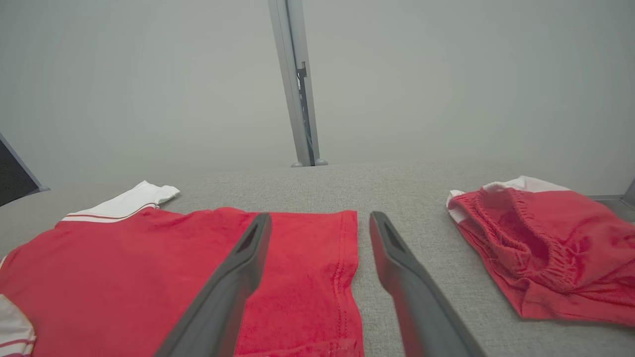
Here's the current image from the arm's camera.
**Question:** What's the depth of the garment seen at <124, 258> in this frame?
(A) 13.4 cm (B) 106.6 cm (C) 53.4 cm (D) 26.8 cm
**Answer:** D

**Question:** Which has the lower depth value, the surface at <475, 230> or the surface at <129, 91>?
(A) the surface at <475, 230> (B) the surface at <129, 91>
**Answer:** A

**Question:** Straight-line distance, the garment seen at <124, 258> to the surface at <330, 288>?
(A) 44.8 cm (B) 23.7 cm (C) 12.6 cm
**Answer:** B

**Question:** What's the camera depth reading for the surface at <330, 288>?
(A) 11.2 cm (B) 20.3 cm
**Answer:** B

